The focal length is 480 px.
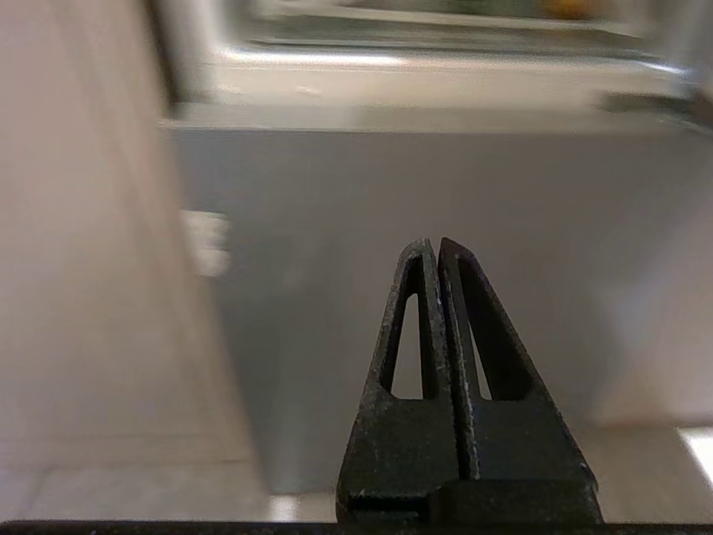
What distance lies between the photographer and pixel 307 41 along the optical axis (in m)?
0.553

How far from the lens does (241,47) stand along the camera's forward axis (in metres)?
0.545

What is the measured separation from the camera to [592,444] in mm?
1116

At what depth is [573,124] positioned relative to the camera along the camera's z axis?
1.786 feet

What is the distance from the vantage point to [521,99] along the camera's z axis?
58.3 centimetres

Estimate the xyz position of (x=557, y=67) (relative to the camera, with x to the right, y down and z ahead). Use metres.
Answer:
(0.243, -0.243, 0.565)

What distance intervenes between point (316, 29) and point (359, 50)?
0.054m

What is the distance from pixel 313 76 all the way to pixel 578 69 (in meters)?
0.320

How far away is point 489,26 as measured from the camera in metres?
0.568

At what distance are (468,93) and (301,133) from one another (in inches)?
8.32

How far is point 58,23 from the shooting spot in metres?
0.532

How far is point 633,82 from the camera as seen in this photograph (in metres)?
0.557

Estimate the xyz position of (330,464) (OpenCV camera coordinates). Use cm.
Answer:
(-5.2, 40.0, 98.9)

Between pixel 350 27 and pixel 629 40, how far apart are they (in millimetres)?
345
